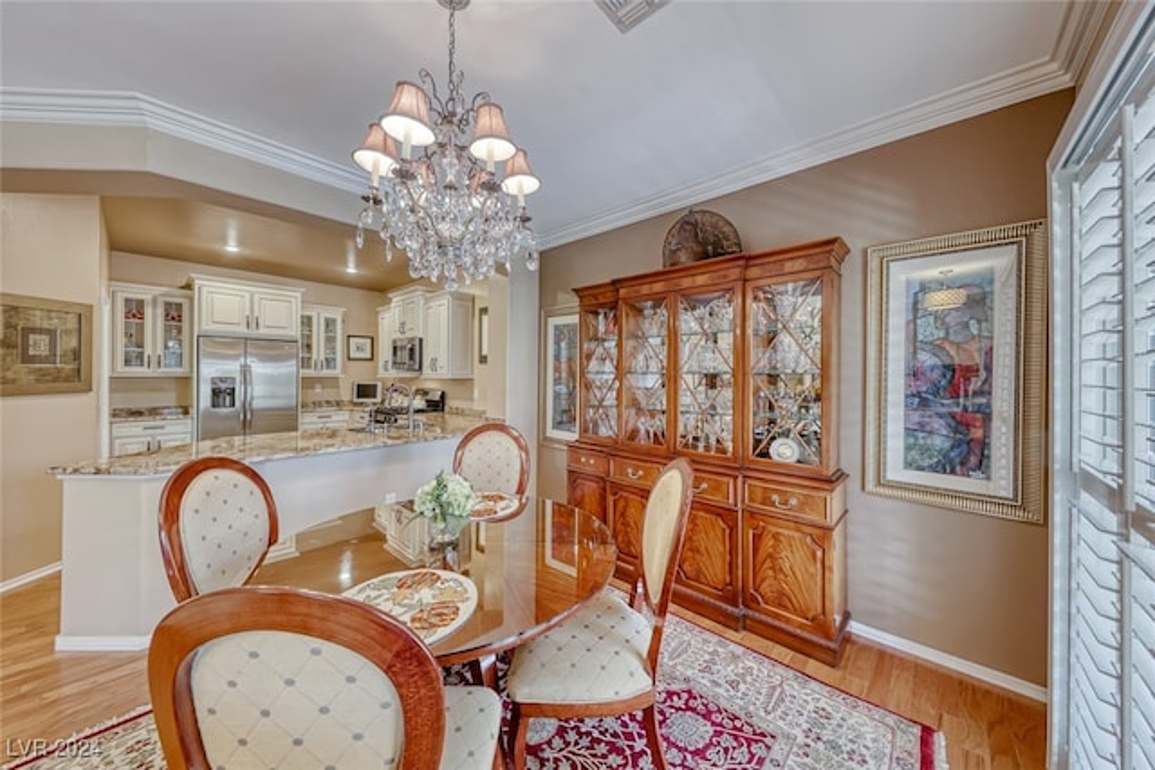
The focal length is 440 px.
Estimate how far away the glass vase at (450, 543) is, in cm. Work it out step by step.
Edge pixels: (448, 515), (448, 570)
Actual size: about 22.1 cm
Size in the image = 570 - 515 = 55 px
Depth = focal length * actual size / size in the image = 440 * 22.1 / 55 = 176.8 cm
